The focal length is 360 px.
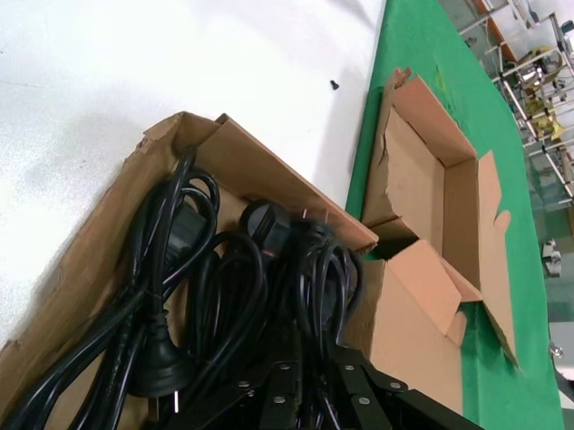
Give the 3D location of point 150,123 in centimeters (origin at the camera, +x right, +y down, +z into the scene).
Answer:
(-10.2, -6.8, 26.5)

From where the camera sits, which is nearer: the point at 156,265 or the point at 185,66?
the point at 156,265

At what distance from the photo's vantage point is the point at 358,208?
15.10 inches

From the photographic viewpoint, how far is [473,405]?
0.430 m

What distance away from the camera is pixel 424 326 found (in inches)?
15.01

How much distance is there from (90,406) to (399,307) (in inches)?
10.32

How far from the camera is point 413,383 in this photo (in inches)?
13.42

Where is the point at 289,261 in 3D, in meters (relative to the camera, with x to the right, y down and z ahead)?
(0.002, 0.031, 0.236)

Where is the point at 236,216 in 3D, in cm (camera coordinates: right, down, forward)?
(-4.0, 0.1, 28.2)

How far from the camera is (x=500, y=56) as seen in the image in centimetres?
432.3

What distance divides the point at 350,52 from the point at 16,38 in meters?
0.395

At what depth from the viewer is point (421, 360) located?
0.362 m

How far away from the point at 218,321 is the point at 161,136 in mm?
125

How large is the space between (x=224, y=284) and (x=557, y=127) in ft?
16.002

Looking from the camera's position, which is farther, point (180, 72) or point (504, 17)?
point (504, 17)

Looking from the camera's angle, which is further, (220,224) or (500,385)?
(500,385)

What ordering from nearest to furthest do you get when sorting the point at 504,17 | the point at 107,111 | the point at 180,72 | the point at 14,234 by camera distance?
the point at 14,234, the point at 107,111, the point at 180,72, the point at 504,17

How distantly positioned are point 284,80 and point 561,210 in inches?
205.81

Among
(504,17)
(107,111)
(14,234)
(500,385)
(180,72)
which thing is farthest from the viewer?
(504,17)

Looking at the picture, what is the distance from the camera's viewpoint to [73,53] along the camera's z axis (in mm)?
243

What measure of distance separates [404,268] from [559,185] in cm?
551.2

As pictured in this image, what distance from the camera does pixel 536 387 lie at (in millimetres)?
567

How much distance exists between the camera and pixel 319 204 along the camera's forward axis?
0.933 ft
